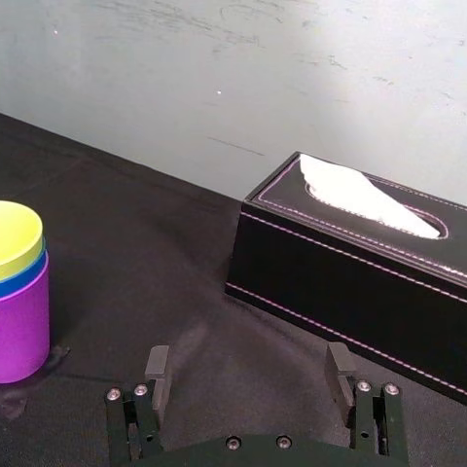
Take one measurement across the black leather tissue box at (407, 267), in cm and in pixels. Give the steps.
Physical size ≈ 14.8 cm
Edge pixels: (366, 356), (439, 199)
Size in the image = sqrt((439 - 366)^2 + (356 - 199)^2) = 173 px
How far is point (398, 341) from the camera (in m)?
0.278
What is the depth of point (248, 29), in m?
0.615
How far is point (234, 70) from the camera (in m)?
0.657
